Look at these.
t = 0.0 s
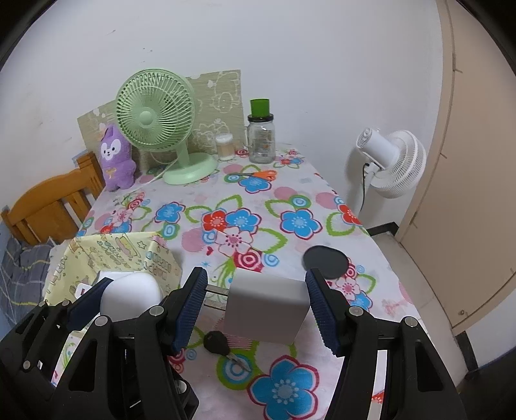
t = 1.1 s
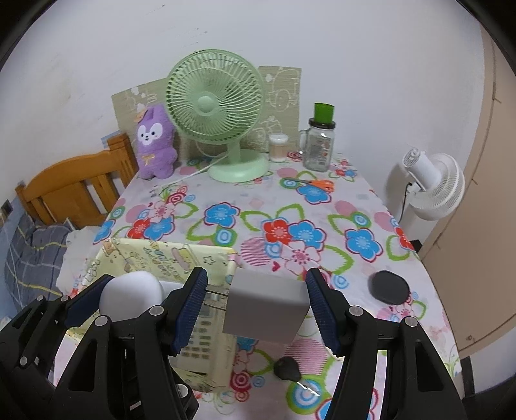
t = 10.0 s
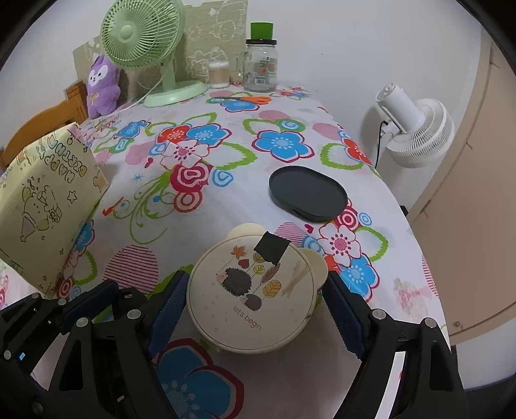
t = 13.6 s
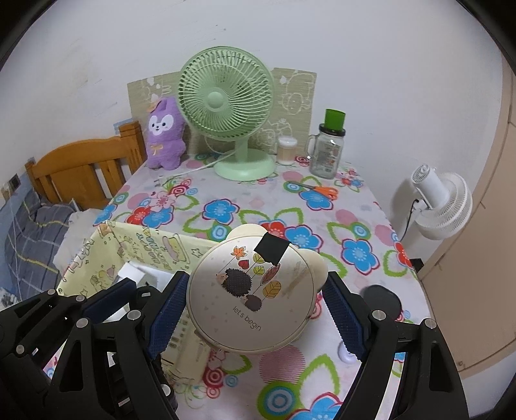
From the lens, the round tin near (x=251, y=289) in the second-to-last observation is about 10 centimeters away.
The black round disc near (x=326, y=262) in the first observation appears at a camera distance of 29 centimeters.
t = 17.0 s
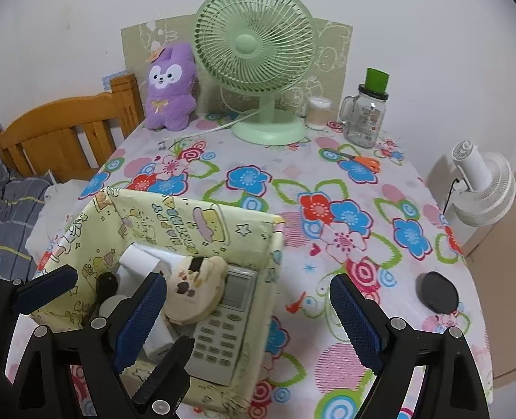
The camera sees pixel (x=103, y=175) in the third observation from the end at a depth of 18 centimeters.
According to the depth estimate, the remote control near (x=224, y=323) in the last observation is 19 centimeters from the camera.
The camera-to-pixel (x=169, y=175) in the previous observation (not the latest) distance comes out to 51 centimeters.
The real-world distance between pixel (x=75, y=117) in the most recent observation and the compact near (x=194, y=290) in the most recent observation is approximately 72 centimeters.
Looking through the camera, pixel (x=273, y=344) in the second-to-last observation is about 8 centimeters away.
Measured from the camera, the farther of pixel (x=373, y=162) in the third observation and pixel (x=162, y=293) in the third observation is pixel (x=373, y=162) in the third observation.
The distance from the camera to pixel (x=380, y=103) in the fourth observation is 47 centimeters.
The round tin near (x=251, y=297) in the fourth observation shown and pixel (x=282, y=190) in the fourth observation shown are 39 centimeters apart.
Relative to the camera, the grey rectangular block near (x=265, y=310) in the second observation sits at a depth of 10 centimeters.
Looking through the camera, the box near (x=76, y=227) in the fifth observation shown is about 17 centimeters away.
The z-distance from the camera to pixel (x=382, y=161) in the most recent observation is 45 centimeters.
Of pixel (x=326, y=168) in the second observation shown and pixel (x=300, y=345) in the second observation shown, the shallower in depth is pixel (x=300, y=345) in the second observation shown.
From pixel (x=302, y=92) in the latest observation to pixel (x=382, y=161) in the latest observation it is 27 centimeters.
